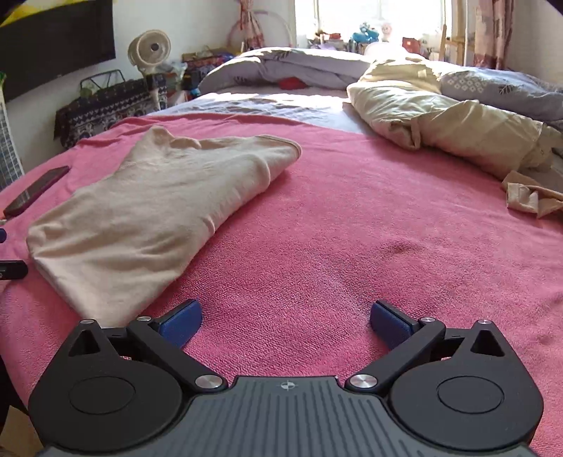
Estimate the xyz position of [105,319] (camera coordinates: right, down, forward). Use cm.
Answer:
(-9.5, 4.0, 11.0)

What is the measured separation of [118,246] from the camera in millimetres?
166

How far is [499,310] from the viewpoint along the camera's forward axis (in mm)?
136

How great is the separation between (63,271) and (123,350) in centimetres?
12.8

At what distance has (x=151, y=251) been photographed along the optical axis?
162 millimetres

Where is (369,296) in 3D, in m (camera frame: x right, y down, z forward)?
(0.051, 0.034, 0.155)

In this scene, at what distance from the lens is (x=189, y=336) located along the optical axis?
0.116 meters

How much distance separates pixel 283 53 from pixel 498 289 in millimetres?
1129

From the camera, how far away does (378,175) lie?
0.300 metres

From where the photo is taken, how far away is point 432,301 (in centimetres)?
14.8

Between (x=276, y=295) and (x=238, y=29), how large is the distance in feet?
9.174

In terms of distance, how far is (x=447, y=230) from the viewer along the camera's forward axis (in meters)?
0.213

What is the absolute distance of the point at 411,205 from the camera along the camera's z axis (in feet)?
0.804

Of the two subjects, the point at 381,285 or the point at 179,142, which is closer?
the point at 381,285

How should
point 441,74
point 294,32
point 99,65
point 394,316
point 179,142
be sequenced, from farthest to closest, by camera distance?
1. point 294,32
2. point 99,65
3. point 441,74
4. point 179,142
5. point 394,316

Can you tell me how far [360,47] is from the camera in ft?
7.176

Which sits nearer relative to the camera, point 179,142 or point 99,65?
point 179,142

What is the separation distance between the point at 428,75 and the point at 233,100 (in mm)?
663

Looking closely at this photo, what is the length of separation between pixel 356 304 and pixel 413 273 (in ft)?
0.174

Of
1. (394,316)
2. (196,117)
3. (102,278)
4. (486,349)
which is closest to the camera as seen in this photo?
(486,349)

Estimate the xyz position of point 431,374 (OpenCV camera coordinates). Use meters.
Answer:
(0.037, 0.034, 0.054)

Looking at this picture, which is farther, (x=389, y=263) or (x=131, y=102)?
(x=131, y=102)

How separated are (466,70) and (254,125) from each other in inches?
33.56
